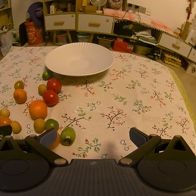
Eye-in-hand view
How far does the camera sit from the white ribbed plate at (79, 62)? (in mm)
Maybe 360 millimetres.
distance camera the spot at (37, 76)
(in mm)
Around 306 millimetres.
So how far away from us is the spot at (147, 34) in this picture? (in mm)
About 1015 millimetres.
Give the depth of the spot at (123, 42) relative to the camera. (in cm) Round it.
Looks like 111 centimetres.
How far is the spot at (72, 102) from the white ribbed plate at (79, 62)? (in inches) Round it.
Just about 7 inches.
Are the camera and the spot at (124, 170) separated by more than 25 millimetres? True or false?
true
